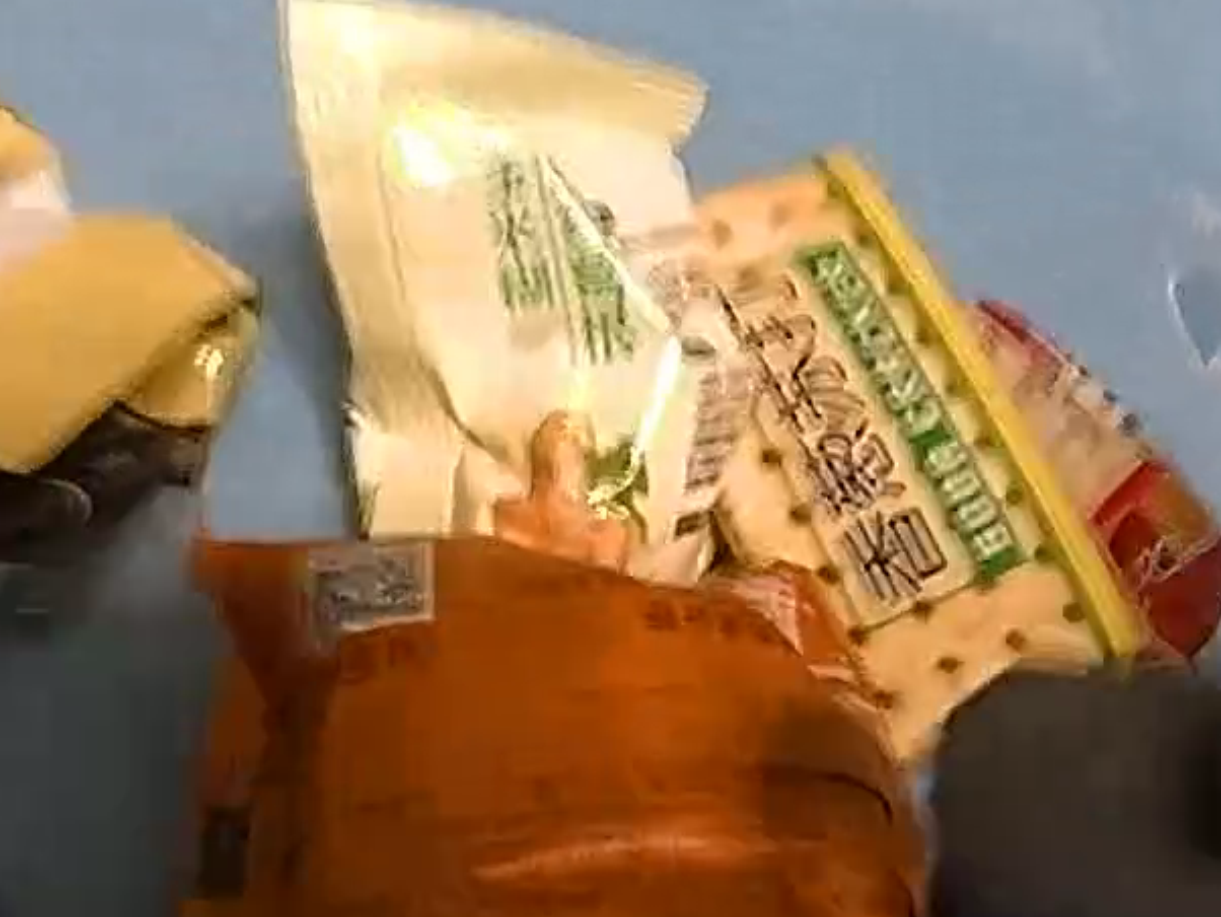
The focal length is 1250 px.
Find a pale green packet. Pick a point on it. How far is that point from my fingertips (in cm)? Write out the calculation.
Where the fingertips would meet: at (470, 816), depth ≈ 13.1 cm
Pale green packet: at (493, 222), depth ≈ 15.2 cm
Forward = object depth - fingertip depth = 15.2 - 13.1 = 2.1 cm
Right of the fingertips ≈ 0.3 cm
Down from the fingertips ≈ -6.8 cm
Total distance = √(forward² + right² + down²) = √(2.1² + 0.3² + (-6.8)²) = 7.1 cm
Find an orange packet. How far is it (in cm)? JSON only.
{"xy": [530, 847], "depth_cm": 10.2}
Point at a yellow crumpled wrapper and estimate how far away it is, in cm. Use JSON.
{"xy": [3, 299], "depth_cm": 10.8}
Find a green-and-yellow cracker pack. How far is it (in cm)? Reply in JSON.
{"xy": [917, 425], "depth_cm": 18.2}
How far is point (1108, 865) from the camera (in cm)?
6.9
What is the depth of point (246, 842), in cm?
11.7
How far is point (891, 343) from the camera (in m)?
0.188
